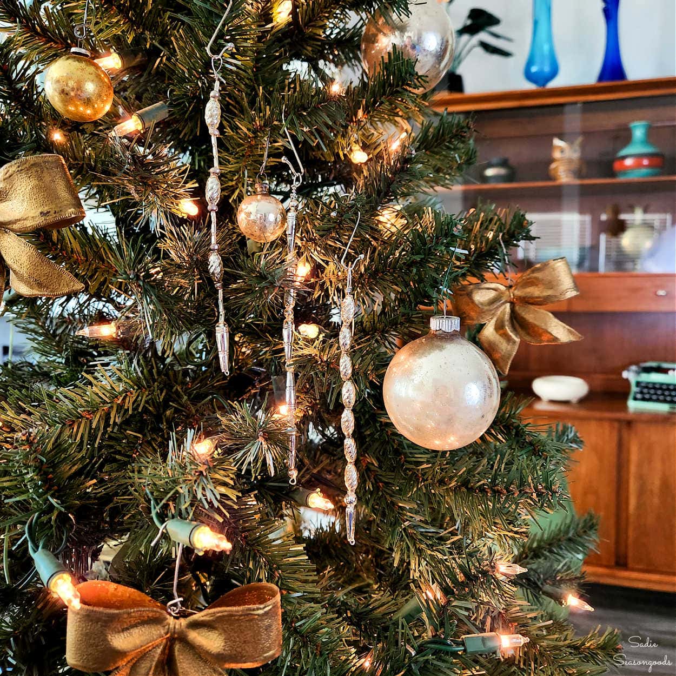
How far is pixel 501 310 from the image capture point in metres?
0.49

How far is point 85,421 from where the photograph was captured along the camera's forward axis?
397 millimetres

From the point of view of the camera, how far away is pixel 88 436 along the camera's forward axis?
411mm

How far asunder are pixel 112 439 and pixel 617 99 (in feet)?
5.93

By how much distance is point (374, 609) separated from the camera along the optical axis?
487 mm

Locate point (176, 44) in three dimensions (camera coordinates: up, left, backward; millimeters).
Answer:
(200, 110, -396)

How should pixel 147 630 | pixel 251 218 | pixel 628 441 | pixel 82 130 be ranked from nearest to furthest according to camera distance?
pixel 147 630, pixel 251 218, pixel 82 130, pixel 628 441

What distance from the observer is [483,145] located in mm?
1866

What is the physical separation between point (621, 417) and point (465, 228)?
1294mm

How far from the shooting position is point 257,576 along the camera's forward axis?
1.21 feet

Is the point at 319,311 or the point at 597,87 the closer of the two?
the point at 319,311

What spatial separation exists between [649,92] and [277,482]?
175 centimetres

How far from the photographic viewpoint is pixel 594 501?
5.29ft

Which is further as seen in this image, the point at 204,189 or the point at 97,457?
the point at 204,189

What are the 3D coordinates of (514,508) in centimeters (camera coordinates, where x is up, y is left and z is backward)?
(-14, -14, -47)

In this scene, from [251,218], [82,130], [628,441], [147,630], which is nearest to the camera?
[147,630]

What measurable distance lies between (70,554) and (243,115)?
33 centimetres

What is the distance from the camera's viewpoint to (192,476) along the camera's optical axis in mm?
317

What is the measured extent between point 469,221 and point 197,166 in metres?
0.24

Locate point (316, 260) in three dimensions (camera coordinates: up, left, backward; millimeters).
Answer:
(61, 17, -456)

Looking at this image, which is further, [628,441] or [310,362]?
[628,441]

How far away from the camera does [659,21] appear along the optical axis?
1.83m

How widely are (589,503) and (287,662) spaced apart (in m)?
1.48
